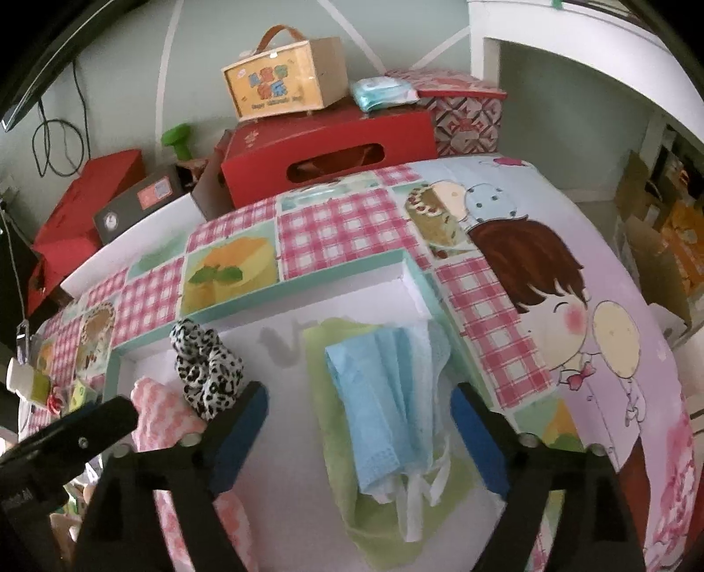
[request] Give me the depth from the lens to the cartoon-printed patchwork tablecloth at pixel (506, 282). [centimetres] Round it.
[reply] About 20 centimetres.
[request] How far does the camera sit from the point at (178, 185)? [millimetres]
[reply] About 299 millimetres.
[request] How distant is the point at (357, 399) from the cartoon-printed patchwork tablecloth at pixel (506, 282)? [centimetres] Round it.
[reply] About 15 centimetres.
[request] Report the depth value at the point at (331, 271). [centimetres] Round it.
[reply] About 19 centimetres.
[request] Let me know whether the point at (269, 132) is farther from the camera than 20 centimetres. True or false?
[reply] True.
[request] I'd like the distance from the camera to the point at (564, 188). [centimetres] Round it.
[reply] About 78 centimetres.
